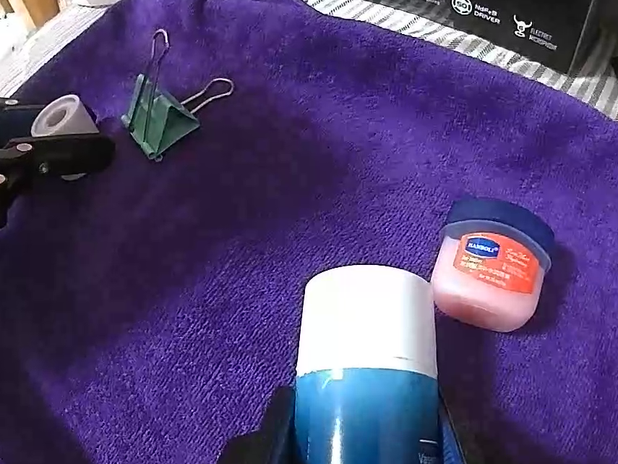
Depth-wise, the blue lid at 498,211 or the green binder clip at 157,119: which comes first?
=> I'd say the blue lid.
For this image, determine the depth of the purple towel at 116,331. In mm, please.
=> I'd say 142 mm.
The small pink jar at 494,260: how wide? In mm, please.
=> 32 mm wide.
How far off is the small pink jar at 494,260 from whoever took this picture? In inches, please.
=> Close to 4.9 in.
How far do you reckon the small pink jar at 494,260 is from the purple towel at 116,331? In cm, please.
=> Around 13.0 cm.
